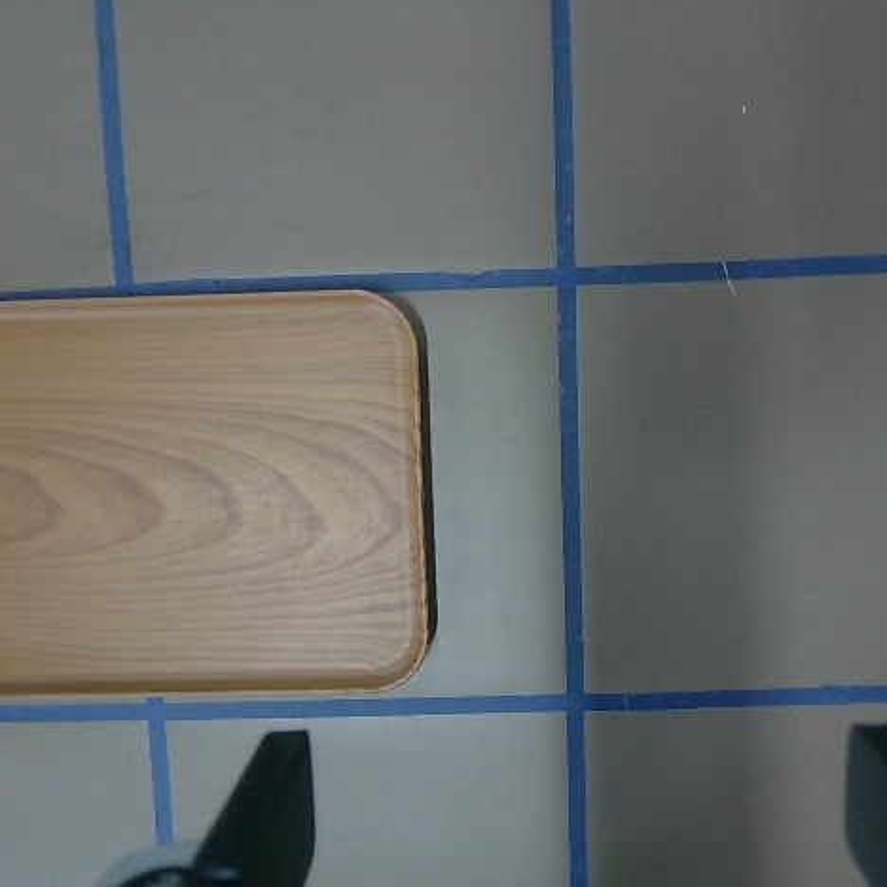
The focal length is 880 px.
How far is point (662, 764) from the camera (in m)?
0.506
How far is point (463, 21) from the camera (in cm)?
46.7
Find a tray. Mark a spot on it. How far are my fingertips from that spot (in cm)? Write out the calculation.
Where the fingertips would meet: pixel (573, 749), depth ≈ 16.0 cm
Tray: pixel (162, 493), depth ≈ 49.6 cm
Forward = object depth − fingertip depth = 49.6 − 16.0 = 33.6 cm
Right of the fingertips ≈ -20.8 cm
Down from the fingertips ≈ -2.3 cm
Distance = √(forward² + right² + down²) = √(33.6² + (-20.8)² + (-2.3)²) = 39.6 cm
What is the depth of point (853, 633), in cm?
49.5
